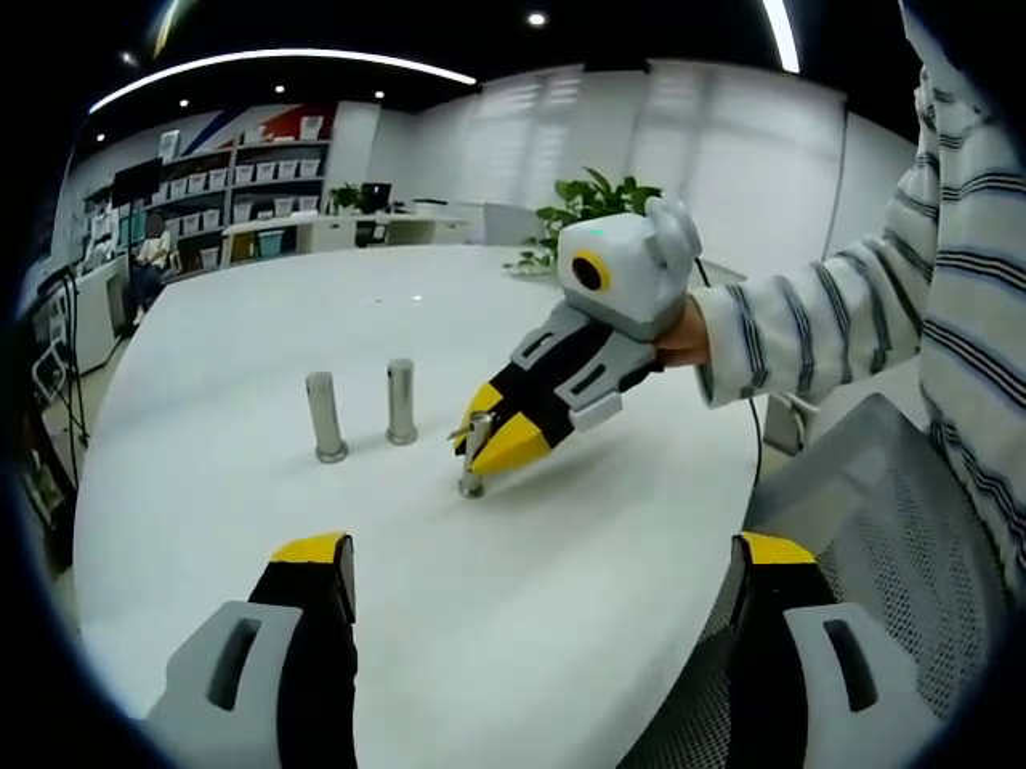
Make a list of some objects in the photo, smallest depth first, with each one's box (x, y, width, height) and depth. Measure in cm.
green potted plant: [505, 167, 157, 110], 88.2 cm
black computer monitor: [361, 183, 30, 30], 299.5 cm

